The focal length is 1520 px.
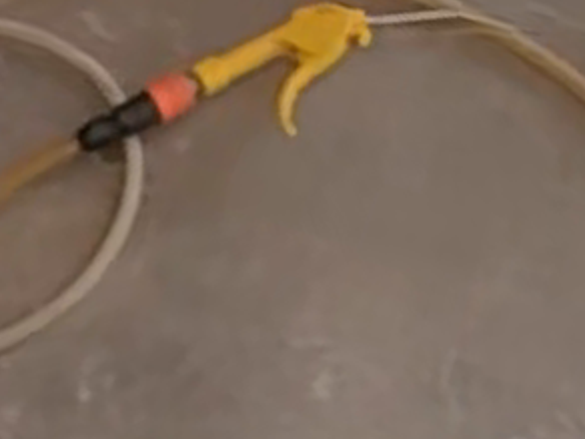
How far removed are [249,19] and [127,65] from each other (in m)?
0.090

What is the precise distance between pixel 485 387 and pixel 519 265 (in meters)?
0.086

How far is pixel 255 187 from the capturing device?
1.025m

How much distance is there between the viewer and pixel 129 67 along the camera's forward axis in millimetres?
1072

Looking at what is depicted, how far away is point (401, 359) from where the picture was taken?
970mm

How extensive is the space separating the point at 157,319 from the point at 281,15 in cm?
23.5

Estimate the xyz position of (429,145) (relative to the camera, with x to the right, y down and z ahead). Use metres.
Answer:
(0.093, -0.050, 1.029)

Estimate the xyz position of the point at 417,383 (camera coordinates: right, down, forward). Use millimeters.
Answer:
(79, 103, 963)

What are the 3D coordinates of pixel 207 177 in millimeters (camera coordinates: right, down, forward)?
(-56, -28, 1029)

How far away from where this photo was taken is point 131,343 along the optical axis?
992mm

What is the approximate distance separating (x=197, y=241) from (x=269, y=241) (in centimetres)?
4.7

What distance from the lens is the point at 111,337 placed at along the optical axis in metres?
0.994

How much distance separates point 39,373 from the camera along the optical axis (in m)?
0.988

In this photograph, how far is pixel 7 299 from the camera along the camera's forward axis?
100.7cm

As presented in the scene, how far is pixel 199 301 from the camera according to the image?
3.275ft

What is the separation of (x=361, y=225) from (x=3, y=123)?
25.2 cm

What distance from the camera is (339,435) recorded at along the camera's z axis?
95.6 centimetres

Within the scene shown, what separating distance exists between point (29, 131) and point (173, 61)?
0.109m
